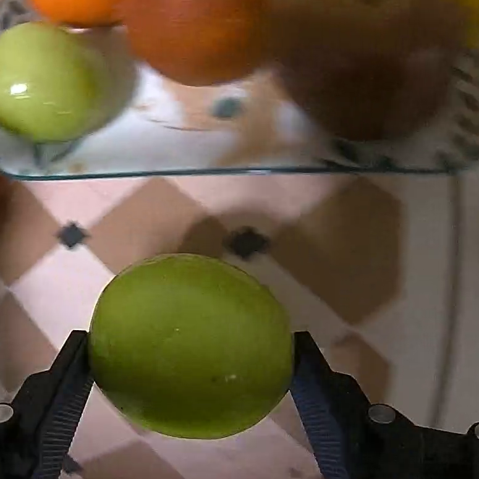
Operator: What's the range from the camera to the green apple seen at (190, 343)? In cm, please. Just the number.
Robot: 8.9
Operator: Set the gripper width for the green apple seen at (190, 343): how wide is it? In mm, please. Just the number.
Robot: 55
